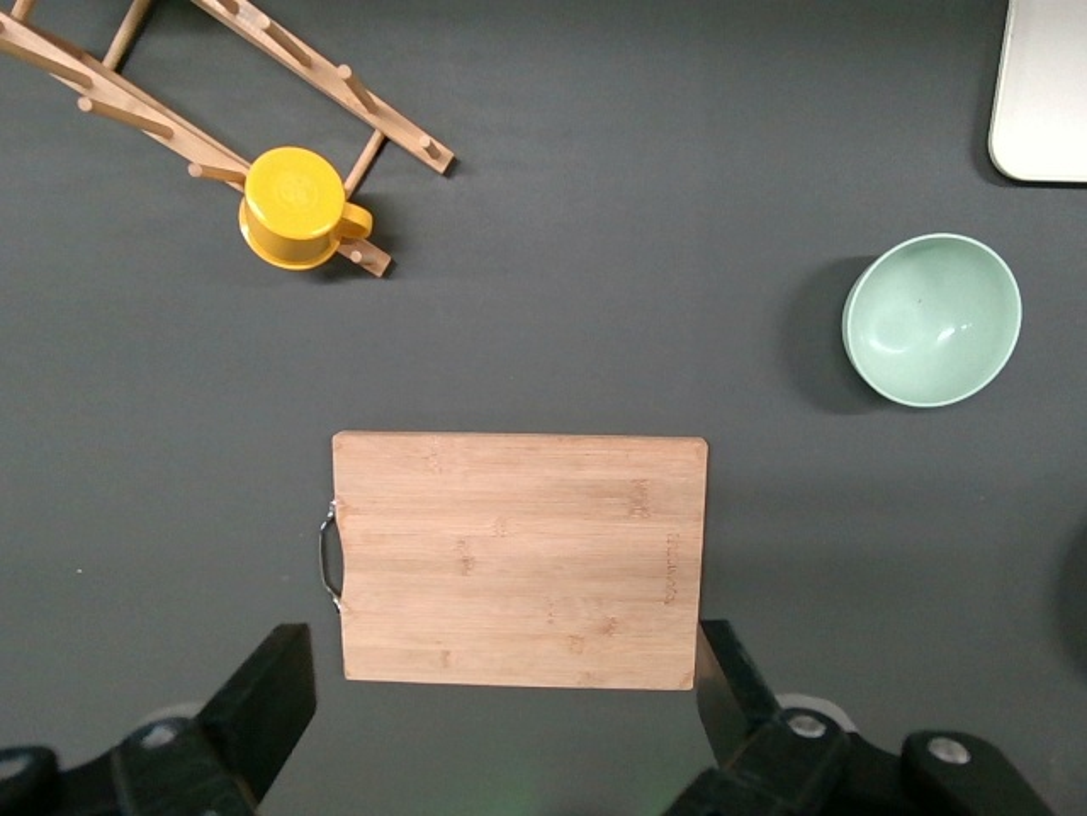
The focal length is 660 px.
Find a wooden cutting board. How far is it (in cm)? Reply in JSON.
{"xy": [515, 560], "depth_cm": 59.7}
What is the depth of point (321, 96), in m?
0.55
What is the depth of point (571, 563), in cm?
59.5
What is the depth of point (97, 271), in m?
0.58
